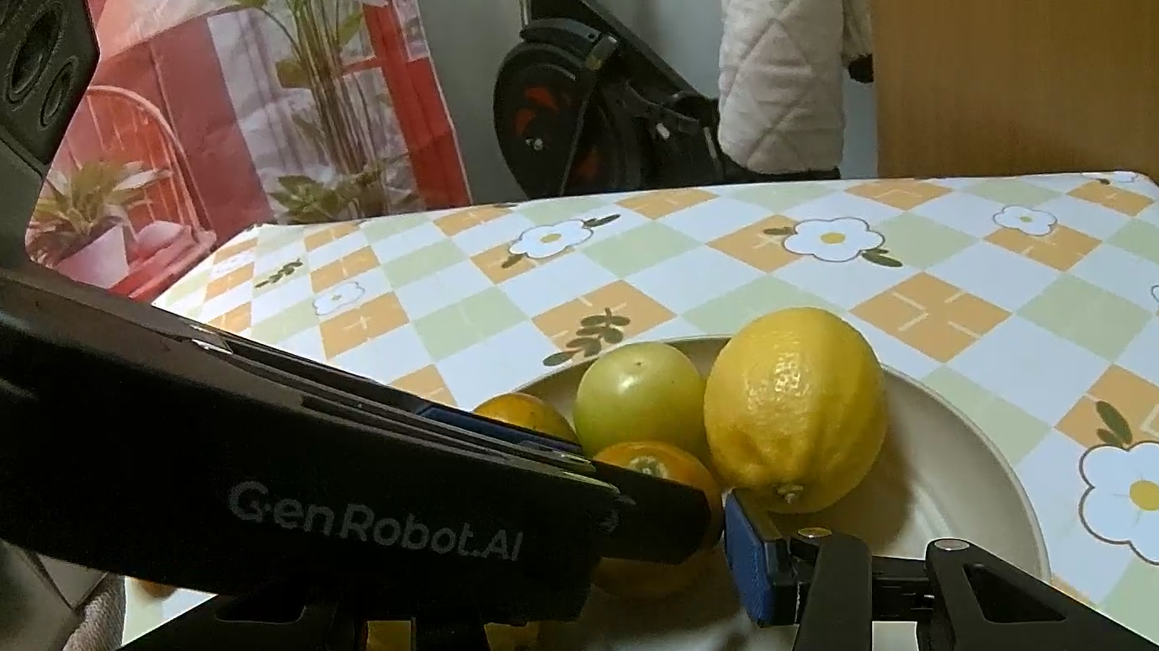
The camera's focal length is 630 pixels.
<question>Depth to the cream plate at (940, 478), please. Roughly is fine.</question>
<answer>roughly 17 centimeters</answer>
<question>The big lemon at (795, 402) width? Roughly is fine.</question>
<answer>roughly 5 centimeters</answer>
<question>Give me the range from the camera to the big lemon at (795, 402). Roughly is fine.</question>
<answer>roughly 16 centimeters</answer>
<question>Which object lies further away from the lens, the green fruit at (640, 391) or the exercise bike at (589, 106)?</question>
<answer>the exercise bike</answer>
